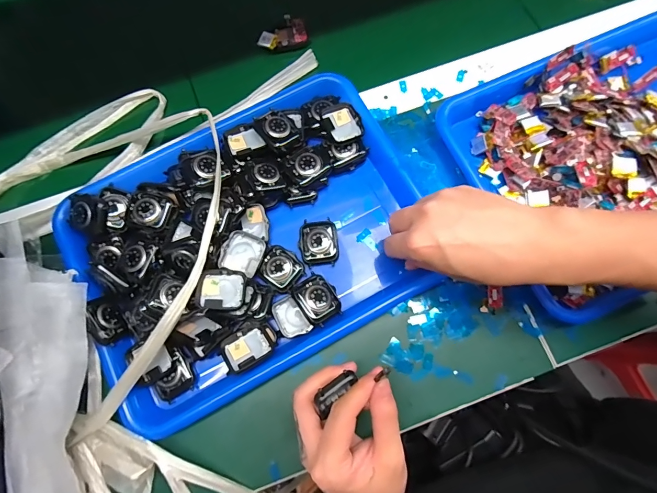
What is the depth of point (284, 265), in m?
0.351
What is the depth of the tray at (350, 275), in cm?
35.3
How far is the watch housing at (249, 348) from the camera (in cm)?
33.1
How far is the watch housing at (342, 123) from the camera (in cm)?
37.4
